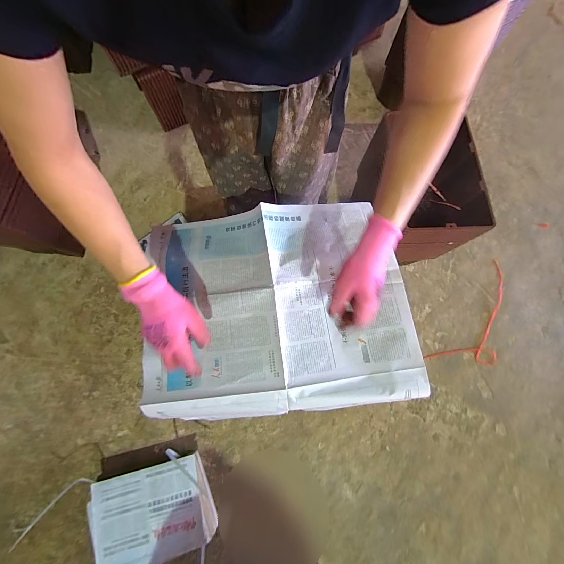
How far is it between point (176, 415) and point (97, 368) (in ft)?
3.268

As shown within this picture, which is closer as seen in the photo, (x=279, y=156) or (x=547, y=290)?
(x=279, y=156)

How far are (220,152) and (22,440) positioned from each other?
1.542 meters

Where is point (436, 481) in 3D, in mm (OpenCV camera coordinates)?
(706, 912, 1127)

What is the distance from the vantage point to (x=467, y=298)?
4.410 feet

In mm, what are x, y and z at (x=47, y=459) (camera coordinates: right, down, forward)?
(-1041, 787, 1096)

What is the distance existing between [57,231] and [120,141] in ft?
2.478

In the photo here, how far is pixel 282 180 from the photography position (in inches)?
26.96

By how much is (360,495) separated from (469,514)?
0.497m

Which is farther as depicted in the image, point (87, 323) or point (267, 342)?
point (87, 323)

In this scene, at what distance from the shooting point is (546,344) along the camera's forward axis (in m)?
1.299

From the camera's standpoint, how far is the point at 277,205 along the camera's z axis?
55.9 centimetres

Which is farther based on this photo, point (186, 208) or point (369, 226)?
point (186, 208)

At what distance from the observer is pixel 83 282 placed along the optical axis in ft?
4.274

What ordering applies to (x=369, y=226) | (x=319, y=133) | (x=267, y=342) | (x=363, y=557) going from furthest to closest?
(x=363, y=557)
(x=319, y=133)
(x=267, y=342)
(x=369, y=226)

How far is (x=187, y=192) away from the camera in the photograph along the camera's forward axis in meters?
1.403

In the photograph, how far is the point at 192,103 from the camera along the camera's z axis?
1.691ft

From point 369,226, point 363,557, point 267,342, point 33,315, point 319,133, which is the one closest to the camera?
point 369,226

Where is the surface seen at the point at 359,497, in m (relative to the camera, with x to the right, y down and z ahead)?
(0.342, 0.954, 1.089)

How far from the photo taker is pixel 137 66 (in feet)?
3.750

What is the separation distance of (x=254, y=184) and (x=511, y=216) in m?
1.686

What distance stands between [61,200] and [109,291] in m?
1.177

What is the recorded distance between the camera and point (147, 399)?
47.2cm
